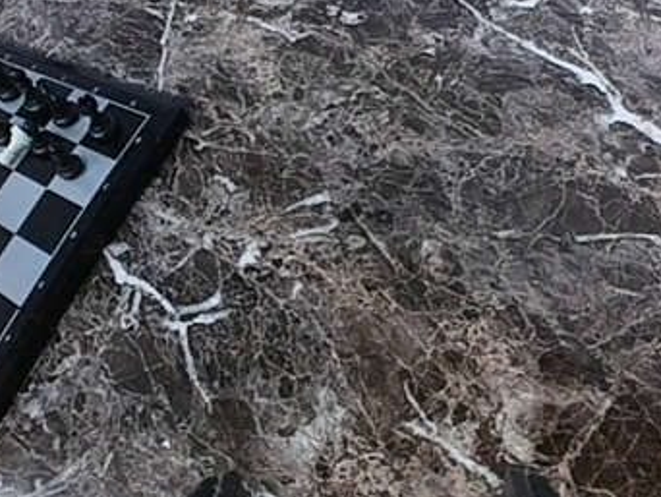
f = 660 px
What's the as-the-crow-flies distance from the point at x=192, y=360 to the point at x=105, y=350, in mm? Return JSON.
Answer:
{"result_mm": 48}
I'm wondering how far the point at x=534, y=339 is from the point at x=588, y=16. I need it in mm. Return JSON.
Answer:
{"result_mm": 204}
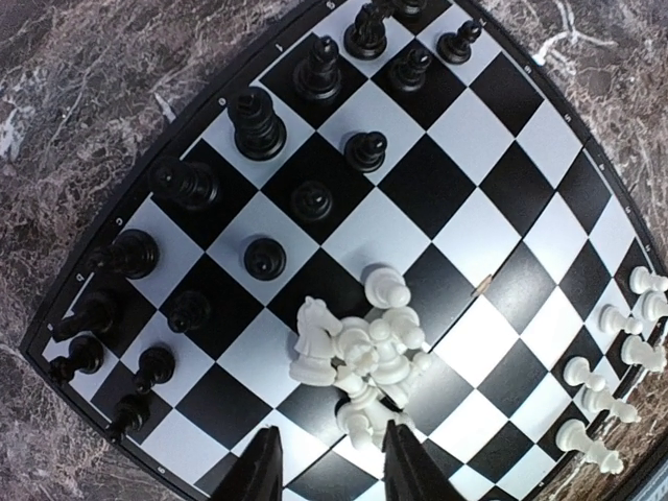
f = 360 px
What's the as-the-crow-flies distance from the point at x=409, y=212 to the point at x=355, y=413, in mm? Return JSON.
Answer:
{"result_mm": 83}
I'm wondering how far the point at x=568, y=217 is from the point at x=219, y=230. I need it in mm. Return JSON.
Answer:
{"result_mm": 158}
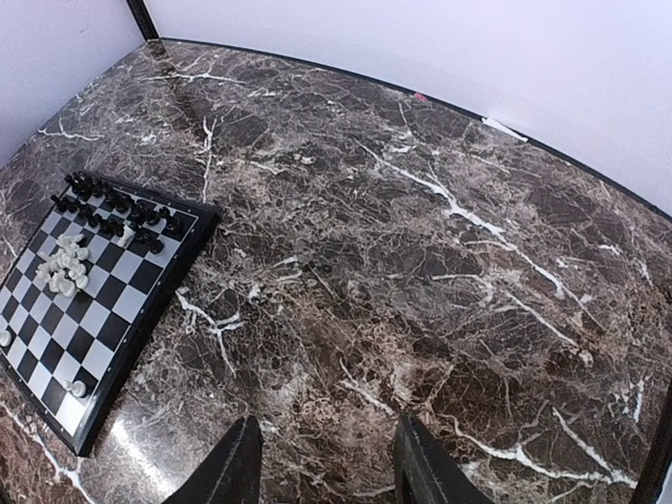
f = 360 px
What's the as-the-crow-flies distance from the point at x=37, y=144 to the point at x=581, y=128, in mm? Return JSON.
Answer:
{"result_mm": 932}
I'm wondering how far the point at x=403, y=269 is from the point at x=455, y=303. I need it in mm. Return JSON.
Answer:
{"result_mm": 55}
